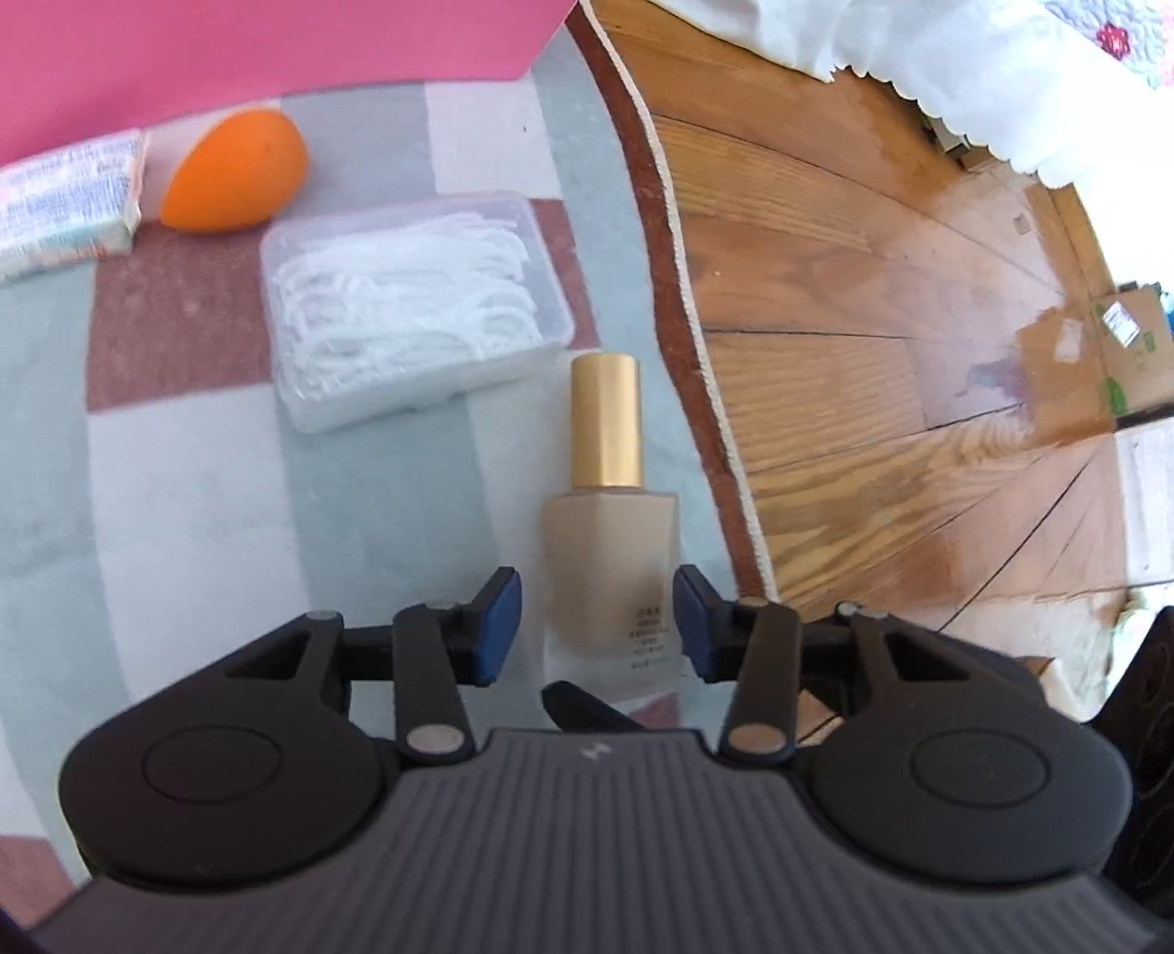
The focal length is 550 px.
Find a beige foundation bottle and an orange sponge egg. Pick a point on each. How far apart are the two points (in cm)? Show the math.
Beige foundation bottle: at (613, 538), depth ≈ 14.4 cm
Orange sponge egg: at (246, 170), depth ≈ 12.6 cm
Gap in the image plane ≈ 15.6 cm
Depth gap = 14.4 − 12.6 = 1.8 cm
Distance = √(gap in the image plane² + depth gap²) = √(15.6² + 1.8²) = 15.7 cm
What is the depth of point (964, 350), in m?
0.407
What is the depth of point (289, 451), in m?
0.148
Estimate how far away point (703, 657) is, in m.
0.111
